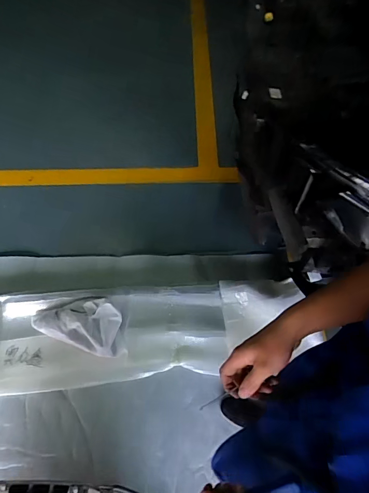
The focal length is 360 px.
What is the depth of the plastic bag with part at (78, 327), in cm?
145.5
